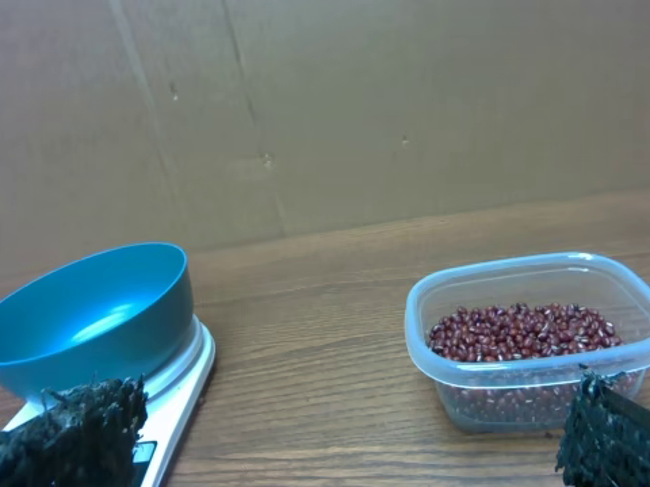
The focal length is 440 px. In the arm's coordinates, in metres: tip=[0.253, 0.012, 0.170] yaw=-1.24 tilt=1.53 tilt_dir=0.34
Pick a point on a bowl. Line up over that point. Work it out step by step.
Bowl: at (27, 337)
Where the gripper would land: below the picture
Error right in the picture ≈ -0.313 m
Error up in the picture ≈ 0.226 m
Picture right, in the arm's axes = (cos(yaw), sin(yaw)) = (cos(-1.24), sin(-1.24)) = (0.325, -0.946)
Picture up, in the arm's axes = (-sin(yaw), cos(yaw)) = (0.946, 0.325)
Move = error right × picture right + error up × picture up = -0.313 × (0.325, -0.946) + 0.226 × (0.946, 0.325) = (0.112, 0.370) m
New position = tip + move = (0.253, 0.012) + (0.112, 0.370) = (0.365, 0.382) m
Length of the move = √(0.112² + 0.370²) = 0.387 m
Already lined up (within 0.02 m)? 0.387 ≥ 0.02, so no
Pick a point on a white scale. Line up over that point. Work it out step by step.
White scale: at (175, 384)
Where the gripper would land: below the picture
Error right in the picture ≈ -0.179 m
Error up in the picture ≈ 0.192 m
Picture right, in the arm's axes = (cos(yaw), sin(yaw)) = (cos(-1.24), sin(-1.24)) = (0.325, -0.946)
Picture up, in the arm's axes = (-sin(yaw), cos(yaw)) = (0.946, 0.325)
Move = error right × picture right + error up × picture up = -0.179 × (0.325, -0.946) + 0.192 × (0.946, 0.325) = (0.123, 0.232) m
New position = tip + move = (0.253, 0.012) + (0.123, 0.232) = (0.376, 0.244) m
Length of the move = √(0.123² + 0.232²) = 0.263 m
Already lined up (within 0.02 m)? 0.263 ≥ 0.02, so no
